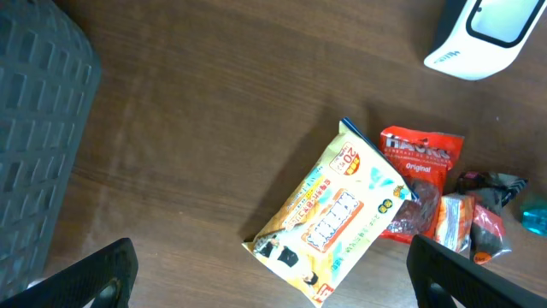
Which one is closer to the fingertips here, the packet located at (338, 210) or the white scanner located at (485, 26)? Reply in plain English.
That would be the packet.

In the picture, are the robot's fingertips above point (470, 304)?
Yes.

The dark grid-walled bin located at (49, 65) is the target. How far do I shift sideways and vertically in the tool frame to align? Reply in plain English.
You'd move 194 millimeters to the left and 37 millimeters up.

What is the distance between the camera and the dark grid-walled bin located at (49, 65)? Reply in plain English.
Roughly 237 millimeters from the viewpoint.

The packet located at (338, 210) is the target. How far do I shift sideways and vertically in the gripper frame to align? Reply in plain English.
To line the gripper up with the packet located at (338, 210) in its own frame, it should move 81 millimeters to the right and 141 millimeters down.

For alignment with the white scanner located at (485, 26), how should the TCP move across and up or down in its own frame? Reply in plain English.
The alignment correction needed for the white scanner located at (485, 26) in the end effector's frame is 249 millimeters to the right and 66 millimeters up.

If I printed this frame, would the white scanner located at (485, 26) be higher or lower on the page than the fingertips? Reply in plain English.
The white scanner located at (485, 26) is higher in the frame.

